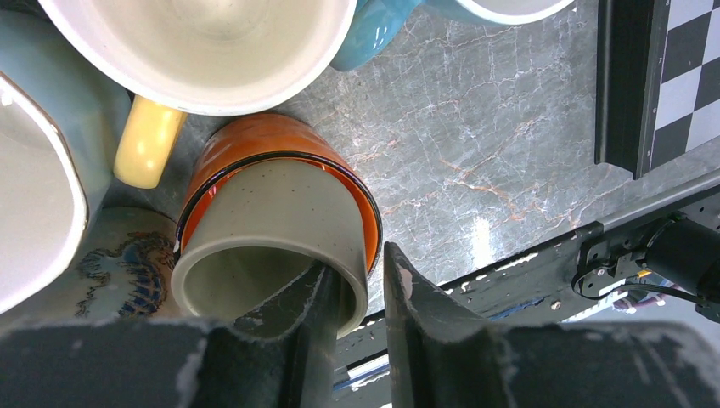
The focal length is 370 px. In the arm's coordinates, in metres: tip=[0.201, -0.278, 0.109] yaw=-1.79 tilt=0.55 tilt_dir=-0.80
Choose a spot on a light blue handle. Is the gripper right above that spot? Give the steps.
Light blue handle: pixel (376, 25)
Spot straight below the gripper: (312, 172)
Gap right in the image ~ 0.010 m
Gap up in the image ~ 0.082 m
Image right, in the arm's axes = (cos(yaw), sin(yaw)) = (cos(-1.79), sin(-1.79)) = (-0.217, -0.976)
Image up, in the arm's axes = (-sin(yaw), cos(yaw)) = (0.976, -0.217)
Move = gap right * image right + gap up * image up = 0.010 * (-0.217, -0.976) + 0.082 * (0.976, -0.217) = (0.078, -0.028) m
Target = tip + move = (0.201, -0.278) + (0.078, -0.028) = (0.279, -0.306) m
Distance to move = sqrt(0.078**2 + (-0.028)**2) = 0.083 m
Lined up (within 0.02 m)? 0.083 >= 0.02, so no
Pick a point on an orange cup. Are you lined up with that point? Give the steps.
Orange cup: pixel (266, 136)
Spot straight below the gripper: (312, 172)
Gap right in the image ~ -0.030 m
Gap up in the image ~ 0.041 m
Image right, in the arm's axes = (cos(yaw), sin(yaw)) = (cos(-1.79), sin(-1.79)) = (-0.217, -0.976)
Image up, in the arm's axes = (-sin(yaw), cos(yaw)) = (0.976, -0.217)
Move = gap right * image right + gap up * image up = -0.030 * (-0.217, -0.976) + 0.041 * (0.976, -0.217) = (0.047, 0.020) m
Target = tip + move = (0.201, -0.278) + (0.047, 0.020) = (0.248, -0.258) m
Distance to move = sqrt(0.047**2 + 0.020**2) = 0.051 m
Lined up (within 0.02 m)? 0.051 >= 0.02, so no
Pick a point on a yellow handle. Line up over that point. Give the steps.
Yellow handle: pixel (156, 121)
Spot straight below the gripper: (312, 172)
Gap right in the image ~ -0.064 m
Gap up in the image ~ 0.056 m
Image right, in the arm's axes = (cos(yaw), sin(yaw)) = (cos(-1.79), sin(-1.79)) = (-0.217, -0.976)
Image up, in the arm's axes = (-sin(yaw), cos(yaw)) = (0.976, -0.217)
Move = gap right * image right + gap up * image up = -0.064 * (-0.217, -0.976) + 0.056 * (0.976, -0.217) = (0.069, 0.050) m
Target = tip + move = (0.201, -0.278) + (0.069, 0.050) = (0.270, -0.228) m
Distance to move = sqrt(0.069**2 + 0.050**2) = 0.085 m
Already lined up (within 0.02 m)? 0.085 >= 0.02, so no
